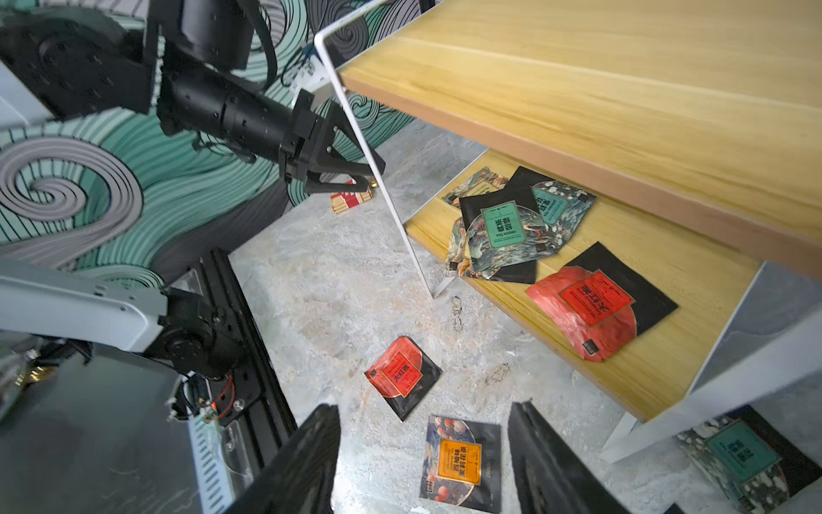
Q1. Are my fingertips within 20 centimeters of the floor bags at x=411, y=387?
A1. No

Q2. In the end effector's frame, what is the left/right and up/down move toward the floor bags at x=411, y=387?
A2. 1.1 centimeters to the left, 24.6 centimeters down

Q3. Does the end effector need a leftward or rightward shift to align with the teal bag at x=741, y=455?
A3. Right

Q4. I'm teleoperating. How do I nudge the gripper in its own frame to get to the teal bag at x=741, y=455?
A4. 32.1 centimeters to the right, 20.8 centimeters down, 11.3 centimeters forward

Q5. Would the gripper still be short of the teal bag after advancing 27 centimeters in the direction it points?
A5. No

